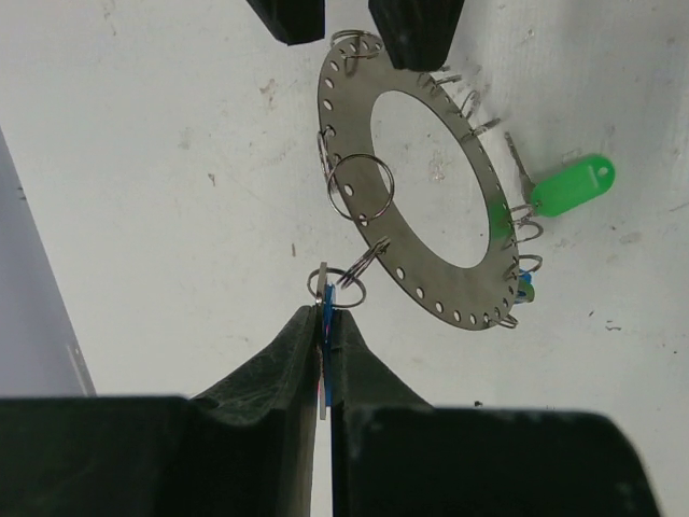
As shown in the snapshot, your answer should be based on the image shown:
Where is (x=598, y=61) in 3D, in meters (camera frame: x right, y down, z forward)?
(0.135, -0.104, 0.247)

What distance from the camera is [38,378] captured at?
61.3 centimetres

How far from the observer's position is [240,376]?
0.289 feet

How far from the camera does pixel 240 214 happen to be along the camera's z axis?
0.40 metres

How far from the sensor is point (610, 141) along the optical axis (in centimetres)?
25.9

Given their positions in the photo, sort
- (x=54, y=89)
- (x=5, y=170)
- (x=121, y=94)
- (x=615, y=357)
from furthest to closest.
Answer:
(x=5, y=170), (x=54, y=89), (x=121, y=94), (x=615, y=357)

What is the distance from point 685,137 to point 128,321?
535 mm

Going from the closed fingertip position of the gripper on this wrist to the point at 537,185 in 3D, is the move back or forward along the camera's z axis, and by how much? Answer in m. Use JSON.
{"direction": "forward", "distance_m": 0.115}

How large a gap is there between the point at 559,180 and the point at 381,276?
0.15m

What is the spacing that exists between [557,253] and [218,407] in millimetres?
275

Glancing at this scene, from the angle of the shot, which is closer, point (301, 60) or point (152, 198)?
point (301, 60)

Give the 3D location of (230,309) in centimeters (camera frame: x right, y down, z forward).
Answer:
(-11.0, 5.0, 45.1)

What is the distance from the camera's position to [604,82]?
0.818ft

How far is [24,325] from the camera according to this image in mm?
586

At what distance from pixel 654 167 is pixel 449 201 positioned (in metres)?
0.12

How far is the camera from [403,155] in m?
0.31

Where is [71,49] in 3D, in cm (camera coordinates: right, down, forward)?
(-23.9, -18.3, 40.5)

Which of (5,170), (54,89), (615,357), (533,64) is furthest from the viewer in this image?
(5,170)

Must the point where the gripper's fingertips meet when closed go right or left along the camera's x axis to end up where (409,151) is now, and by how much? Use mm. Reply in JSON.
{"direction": "right", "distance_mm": 49}

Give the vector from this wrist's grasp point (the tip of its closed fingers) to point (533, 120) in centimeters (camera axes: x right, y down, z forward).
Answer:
(11.6, -9.9, 12.2)

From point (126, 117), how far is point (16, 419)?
17.16 inches

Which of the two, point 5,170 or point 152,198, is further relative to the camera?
point 5,170

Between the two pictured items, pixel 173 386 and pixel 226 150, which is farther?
pixel 173 386

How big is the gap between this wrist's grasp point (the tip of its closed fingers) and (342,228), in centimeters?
21.3

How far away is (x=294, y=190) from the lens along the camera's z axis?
364 mm

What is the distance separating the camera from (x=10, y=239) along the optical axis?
555 mm

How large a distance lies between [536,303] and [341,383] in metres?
0.27
